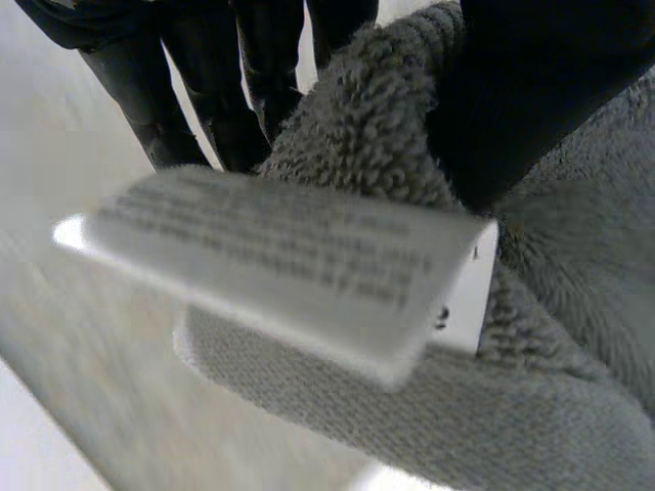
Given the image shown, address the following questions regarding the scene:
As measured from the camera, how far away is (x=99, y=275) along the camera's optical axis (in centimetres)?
60.3

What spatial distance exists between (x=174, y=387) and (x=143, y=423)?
0.217 ft

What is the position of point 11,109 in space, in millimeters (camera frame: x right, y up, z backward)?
(-485, 213, -610)

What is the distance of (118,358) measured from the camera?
1.947 feet

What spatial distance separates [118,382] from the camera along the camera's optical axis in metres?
0.590

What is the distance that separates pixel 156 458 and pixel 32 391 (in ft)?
0.655

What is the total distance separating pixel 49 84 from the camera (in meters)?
0.624

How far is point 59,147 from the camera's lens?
615 mm

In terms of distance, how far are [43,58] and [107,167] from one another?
20.1 cm

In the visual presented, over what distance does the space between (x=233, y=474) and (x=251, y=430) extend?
6.7 cm

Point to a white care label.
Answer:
(287,265)

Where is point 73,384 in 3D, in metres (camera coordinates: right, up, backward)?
(-0.371, -0.197, -0.579)

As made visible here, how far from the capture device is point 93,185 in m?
0.617

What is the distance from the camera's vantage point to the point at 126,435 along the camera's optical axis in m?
0.583

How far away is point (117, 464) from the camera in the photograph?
576 mm
